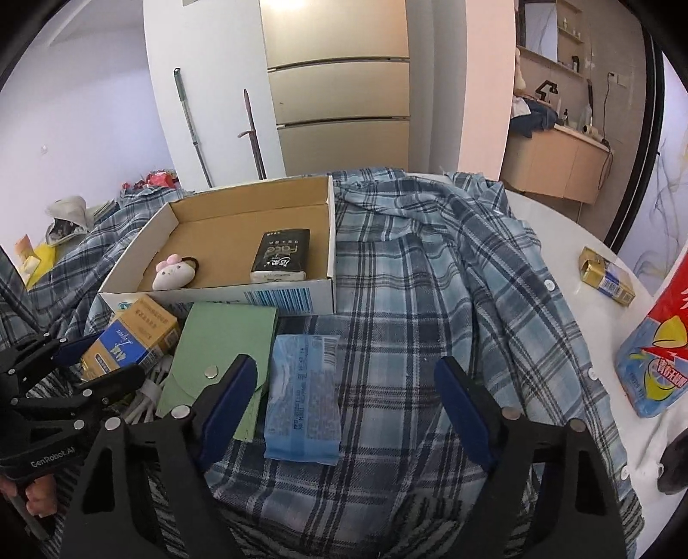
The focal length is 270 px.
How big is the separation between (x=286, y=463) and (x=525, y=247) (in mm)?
275

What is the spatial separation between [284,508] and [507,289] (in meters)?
0.214

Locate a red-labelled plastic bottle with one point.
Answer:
(658, 344)

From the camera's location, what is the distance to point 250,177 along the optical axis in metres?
1.540

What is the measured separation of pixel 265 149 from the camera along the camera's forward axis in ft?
4.600

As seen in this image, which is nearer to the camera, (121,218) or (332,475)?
(332,475)

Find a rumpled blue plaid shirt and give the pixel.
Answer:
(430, 267)

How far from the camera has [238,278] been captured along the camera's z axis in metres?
0.242

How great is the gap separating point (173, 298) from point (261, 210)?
0.184 meters

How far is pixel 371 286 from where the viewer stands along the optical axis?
0.747ft

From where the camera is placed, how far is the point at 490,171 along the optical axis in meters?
1.039

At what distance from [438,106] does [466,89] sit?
0.371m

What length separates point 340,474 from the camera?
0.403 ft

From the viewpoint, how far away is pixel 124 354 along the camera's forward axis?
0.442 feet

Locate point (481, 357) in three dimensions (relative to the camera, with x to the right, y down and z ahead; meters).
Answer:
(0.092, 0.047, 0.155)

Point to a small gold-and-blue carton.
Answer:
[606,276]

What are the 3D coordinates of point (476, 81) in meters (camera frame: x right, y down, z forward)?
(0.549, -0.849, 0.734)

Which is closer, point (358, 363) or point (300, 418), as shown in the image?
point (300, 418)

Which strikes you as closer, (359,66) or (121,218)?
(121,218)

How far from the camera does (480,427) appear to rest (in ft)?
0.212

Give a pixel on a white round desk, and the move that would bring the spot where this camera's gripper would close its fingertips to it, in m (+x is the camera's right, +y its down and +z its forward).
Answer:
(555,224), offset (0.320, -0.132, 0.167)
